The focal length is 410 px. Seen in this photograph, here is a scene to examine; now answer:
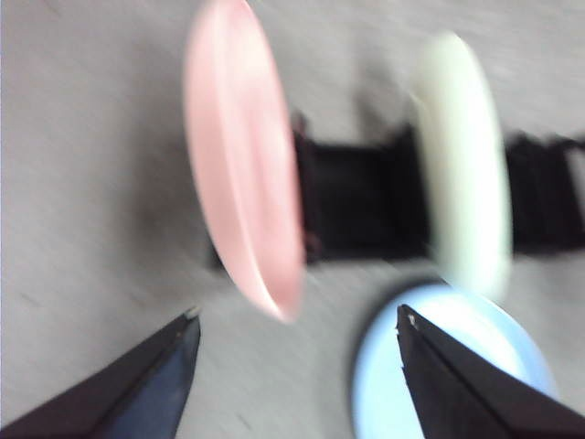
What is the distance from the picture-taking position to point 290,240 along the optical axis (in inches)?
12.07

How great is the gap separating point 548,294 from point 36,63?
55.2 cm

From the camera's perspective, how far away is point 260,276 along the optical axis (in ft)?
0.692

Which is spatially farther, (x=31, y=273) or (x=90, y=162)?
(x=90, y=162)

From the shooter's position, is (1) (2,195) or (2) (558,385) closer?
(1) (2,195)

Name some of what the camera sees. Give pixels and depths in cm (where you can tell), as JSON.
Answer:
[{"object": "pink plate", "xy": [242, 155]}, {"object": "blue plate", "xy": [388, 384], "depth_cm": 36.5}]

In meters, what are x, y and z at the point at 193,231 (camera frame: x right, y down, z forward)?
(-0.091, 0.010, 0.356)

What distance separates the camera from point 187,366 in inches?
4.35

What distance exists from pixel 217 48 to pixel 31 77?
23.8 centimetres

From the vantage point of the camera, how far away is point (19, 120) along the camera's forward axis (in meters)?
0.335

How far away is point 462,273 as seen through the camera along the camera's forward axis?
284mm

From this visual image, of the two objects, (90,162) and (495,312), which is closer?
(90,162)

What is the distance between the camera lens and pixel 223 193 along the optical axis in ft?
0.638

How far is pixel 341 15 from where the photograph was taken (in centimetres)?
46.8

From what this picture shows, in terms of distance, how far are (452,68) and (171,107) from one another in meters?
0.243

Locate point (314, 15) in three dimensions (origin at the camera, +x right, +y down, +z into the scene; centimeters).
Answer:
(1.7, -22.4, 45.6)

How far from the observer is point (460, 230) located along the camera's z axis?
0.262 meters

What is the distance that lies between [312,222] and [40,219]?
0.210 metres
